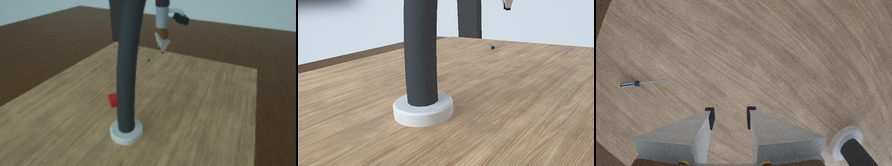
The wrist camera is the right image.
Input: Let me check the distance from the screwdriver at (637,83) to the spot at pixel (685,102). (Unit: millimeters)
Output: 97
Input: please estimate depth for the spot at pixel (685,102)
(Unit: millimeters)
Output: 251
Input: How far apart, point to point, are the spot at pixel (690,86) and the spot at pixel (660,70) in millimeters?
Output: 59
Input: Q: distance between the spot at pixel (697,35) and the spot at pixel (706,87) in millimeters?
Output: 84
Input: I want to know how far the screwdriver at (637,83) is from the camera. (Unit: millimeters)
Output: 228
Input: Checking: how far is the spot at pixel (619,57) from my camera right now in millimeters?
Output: 222
